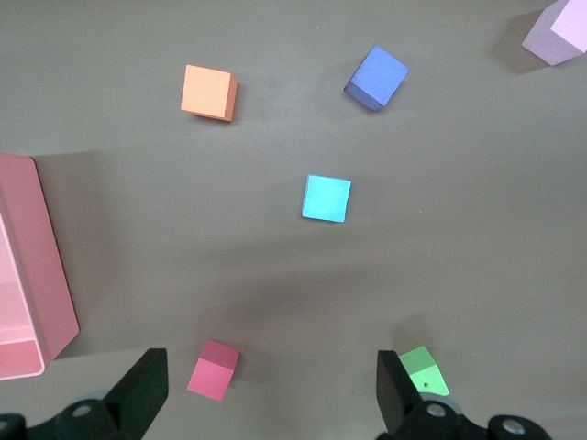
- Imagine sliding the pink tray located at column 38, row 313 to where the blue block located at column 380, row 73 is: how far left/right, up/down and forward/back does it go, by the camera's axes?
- right by 0.48m; up by 0.33m; back by 0.02m
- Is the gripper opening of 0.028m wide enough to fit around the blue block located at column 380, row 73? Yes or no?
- no
